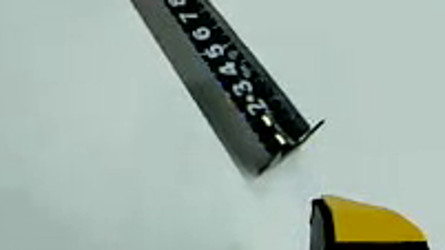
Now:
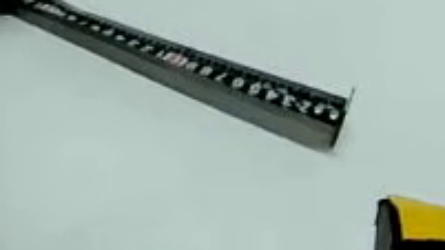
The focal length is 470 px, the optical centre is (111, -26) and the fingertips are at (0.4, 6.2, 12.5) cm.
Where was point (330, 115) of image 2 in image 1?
[276, 136]
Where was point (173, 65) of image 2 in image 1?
out of view
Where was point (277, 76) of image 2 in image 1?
[250, 51]
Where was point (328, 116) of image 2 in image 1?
[274, 136]
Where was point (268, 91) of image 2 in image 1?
[228, 63]
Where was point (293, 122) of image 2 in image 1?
[232, 117]
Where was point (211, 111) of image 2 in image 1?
[157, 52]
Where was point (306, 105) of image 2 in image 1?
[259, 105]
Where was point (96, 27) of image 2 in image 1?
out of view
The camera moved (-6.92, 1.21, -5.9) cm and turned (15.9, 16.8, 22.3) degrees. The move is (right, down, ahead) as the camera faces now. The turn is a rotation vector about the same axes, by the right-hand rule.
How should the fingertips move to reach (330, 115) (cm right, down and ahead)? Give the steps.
Same point in image 1: (276, 136)
Lens distortion: too large to triangulate
Depth ≈ 21.5 cm
Right of the camera ≈ 11.2 cm
Down from the camera ≈ 7.3 cm
From the fingertips = (right, down, depth) - fingertips = (11.2, 7.3, 21.5) - (0.4, 6.2, 12.5) = (10.8, 1.1, 9.0) cm
Would the fingertips close on that exact spot? no
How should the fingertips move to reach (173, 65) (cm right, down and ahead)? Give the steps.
Same point in image 1: out of view, so can't triangulate
Depth ≈ 26.3 cm
Right of the camera ≈ 3.6 cm
Down from the camera ≈ 5.2 cm
From the fingertips = (right, down, depth) - fingertips = (3.6, 5.2, 26.3) - (0.4, 6.2, 12.5) = (3.2, -1.0, 13.8) cm
Would the fingertips close on that exact spot? no
